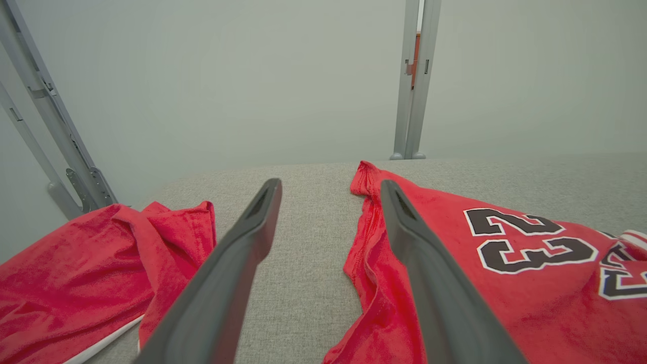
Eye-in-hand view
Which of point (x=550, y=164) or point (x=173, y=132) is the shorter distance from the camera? point (x=550, y=164)
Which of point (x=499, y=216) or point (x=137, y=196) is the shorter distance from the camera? point (x=499, y=216)
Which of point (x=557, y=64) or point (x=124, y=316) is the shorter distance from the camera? point (x=124, y=316)
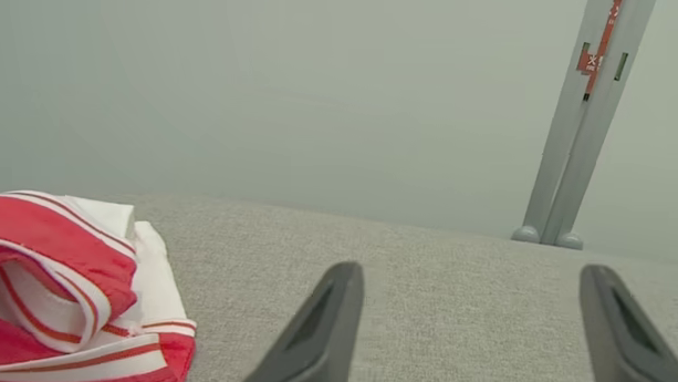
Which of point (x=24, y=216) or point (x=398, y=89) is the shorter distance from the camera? point (x=24, y=216)
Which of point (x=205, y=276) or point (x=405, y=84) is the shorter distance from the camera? point (x=205, y=276)
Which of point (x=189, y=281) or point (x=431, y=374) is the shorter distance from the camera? point (x=431, y=374)
